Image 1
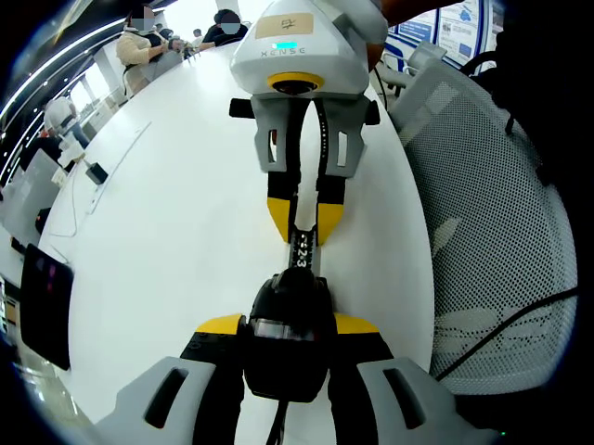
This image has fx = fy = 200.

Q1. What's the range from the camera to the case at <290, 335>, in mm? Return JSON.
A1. {"estimate_mm": 75}

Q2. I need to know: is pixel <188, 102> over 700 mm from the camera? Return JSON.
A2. {"estimate": false}

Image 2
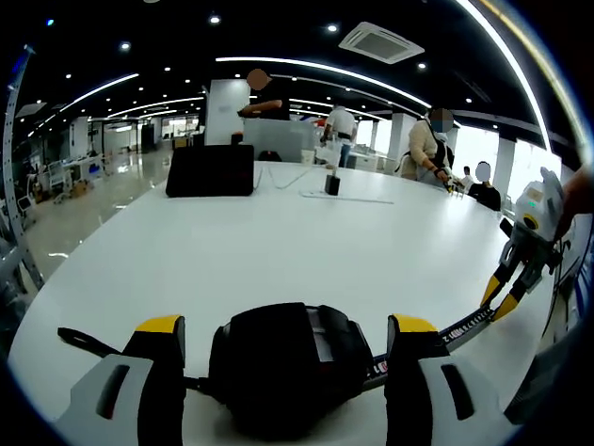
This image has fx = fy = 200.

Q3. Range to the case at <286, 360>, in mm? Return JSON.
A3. {"estimate_mm": 57}

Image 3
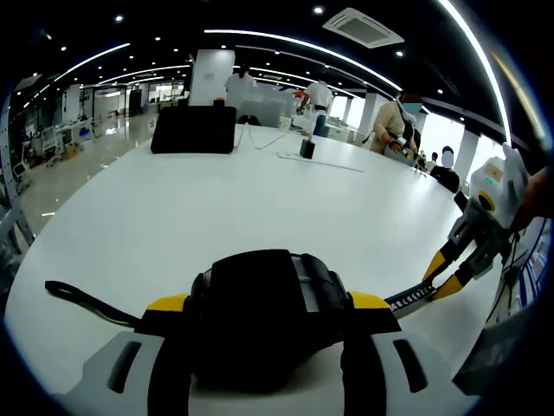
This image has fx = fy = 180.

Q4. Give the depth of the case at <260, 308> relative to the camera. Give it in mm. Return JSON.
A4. {"estimate_mm": 62}

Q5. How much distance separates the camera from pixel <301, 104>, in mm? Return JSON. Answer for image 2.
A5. {"estimate_mm": 4811}

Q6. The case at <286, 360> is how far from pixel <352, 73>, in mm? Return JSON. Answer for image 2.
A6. {"estimate_mm": 4665}

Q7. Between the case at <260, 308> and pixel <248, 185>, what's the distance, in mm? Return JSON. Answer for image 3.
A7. {"estimate_mm": 290}

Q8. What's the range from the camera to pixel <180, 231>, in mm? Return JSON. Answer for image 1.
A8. {"estimate_mm": 217}

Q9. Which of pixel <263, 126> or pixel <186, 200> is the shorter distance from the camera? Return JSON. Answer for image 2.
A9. {"estimate": "pixel <186, 200>"}

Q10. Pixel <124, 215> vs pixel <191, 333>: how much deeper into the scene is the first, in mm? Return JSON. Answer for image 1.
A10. {"estimate_mm": 80}

